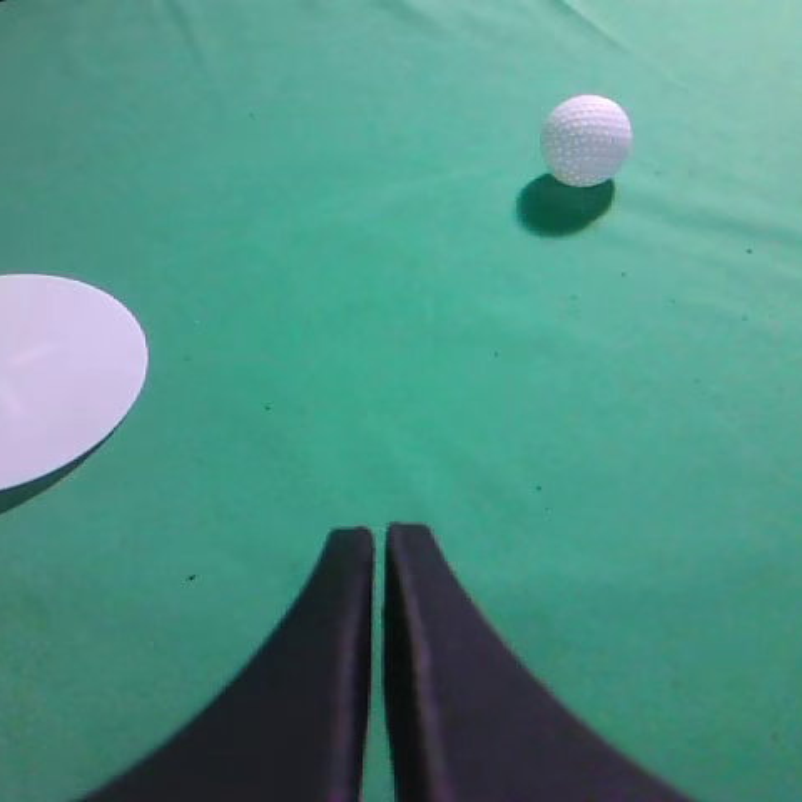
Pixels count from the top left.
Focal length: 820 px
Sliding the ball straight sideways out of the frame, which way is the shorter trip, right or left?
right
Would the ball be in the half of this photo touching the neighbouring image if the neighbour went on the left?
no
